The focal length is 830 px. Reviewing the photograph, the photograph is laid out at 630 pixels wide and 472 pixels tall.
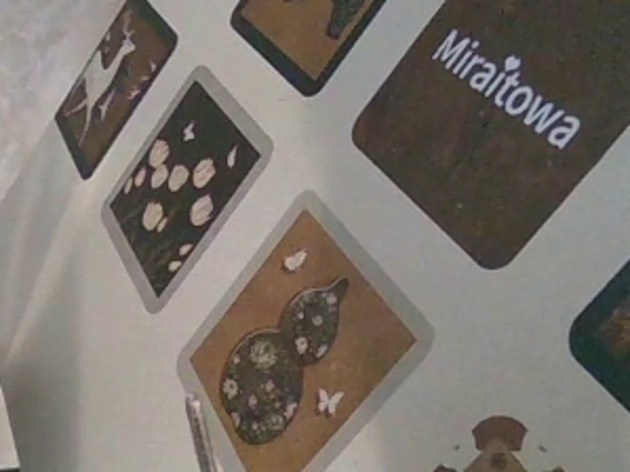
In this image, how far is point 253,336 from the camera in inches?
5.16

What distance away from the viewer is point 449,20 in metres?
0.122

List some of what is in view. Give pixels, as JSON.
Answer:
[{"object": "printed white box", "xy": [87, 350]}]

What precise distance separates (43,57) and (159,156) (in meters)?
0.335

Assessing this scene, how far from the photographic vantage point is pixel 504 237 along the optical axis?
0.338 ft

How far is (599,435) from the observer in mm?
86

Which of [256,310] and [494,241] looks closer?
[494,241]

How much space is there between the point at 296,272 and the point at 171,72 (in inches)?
2.81

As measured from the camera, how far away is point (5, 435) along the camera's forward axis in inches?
13.65

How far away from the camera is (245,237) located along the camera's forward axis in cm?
14.1

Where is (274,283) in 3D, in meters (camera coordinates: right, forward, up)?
(-0.007, 0.131, -0.008)

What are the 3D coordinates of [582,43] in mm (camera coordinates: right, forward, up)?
(32, 104, 23)

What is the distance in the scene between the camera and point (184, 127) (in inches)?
6.61

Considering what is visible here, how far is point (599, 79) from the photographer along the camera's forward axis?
101mm

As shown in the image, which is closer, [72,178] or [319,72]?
[319,72]

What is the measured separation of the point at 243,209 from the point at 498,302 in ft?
0.186

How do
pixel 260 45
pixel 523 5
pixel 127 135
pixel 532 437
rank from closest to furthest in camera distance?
pixel 532 437 < pixel 523 5 < pixel 260 45 < pixel 127 135

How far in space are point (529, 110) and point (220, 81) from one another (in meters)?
0.073
